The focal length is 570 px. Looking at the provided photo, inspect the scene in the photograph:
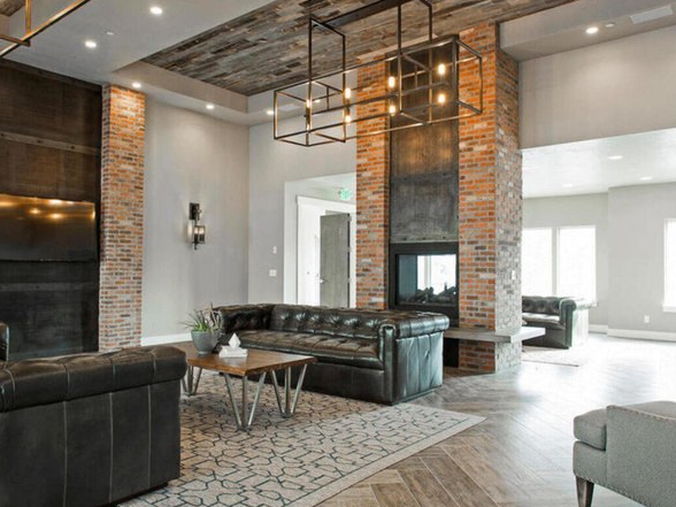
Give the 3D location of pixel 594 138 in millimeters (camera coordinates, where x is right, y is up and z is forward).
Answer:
(2737, 1222, 6133)

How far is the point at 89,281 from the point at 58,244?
65cm

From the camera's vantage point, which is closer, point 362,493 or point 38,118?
point 362,493

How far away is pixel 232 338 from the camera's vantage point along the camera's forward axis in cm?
438

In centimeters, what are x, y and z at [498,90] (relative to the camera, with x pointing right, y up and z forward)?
(173, 176, 620)

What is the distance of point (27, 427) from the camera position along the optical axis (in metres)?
2.28

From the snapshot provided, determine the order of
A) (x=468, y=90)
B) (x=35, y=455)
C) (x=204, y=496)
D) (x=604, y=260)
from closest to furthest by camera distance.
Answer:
(x=35, y=455) → (x=204, y=496) → (x=468, y=90) → (x=604, y=260)

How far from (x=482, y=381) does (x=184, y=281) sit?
4.65m

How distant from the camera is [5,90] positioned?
6583 mm

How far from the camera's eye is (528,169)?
8.23 m

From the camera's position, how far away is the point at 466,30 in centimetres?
638

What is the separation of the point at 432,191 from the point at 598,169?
2988 mm

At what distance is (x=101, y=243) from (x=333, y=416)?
4518 millimetres

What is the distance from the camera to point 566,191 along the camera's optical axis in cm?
1071

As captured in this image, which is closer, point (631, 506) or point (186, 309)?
point (631, 506)

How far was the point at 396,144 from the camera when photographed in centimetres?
705

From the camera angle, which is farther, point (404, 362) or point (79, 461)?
point (404, 362)

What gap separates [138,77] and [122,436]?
5.93 metres

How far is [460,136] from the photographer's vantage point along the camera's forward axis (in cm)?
642

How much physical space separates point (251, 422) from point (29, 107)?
511 centimetres

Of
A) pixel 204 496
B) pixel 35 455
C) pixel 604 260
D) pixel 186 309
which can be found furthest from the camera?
pixel 604 260

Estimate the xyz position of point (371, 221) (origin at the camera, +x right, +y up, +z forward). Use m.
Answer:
(0.42, 0.39, 7.03)

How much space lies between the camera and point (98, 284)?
7370mm
